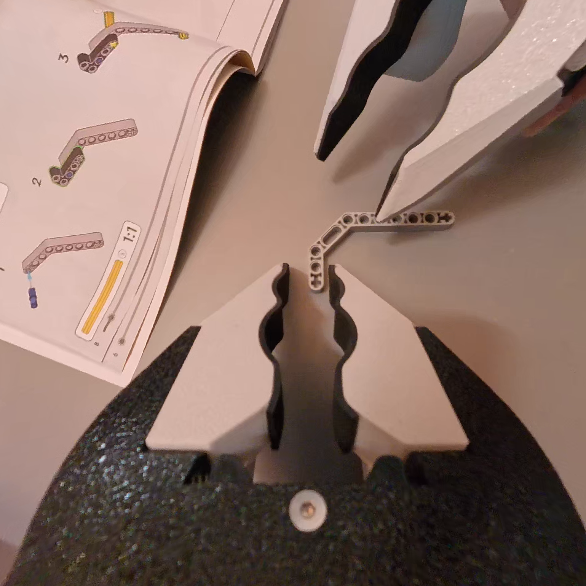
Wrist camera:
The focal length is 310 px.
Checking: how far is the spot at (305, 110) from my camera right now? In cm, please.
17.6 cm
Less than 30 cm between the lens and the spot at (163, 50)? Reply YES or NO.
YES
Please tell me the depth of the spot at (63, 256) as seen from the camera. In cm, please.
16.7 cm
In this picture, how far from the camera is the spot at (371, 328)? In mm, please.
94 mm
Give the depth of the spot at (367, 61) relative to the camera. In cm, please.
11.5 cm
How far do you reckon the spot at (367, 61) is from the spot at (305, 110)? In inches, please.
2.6 in
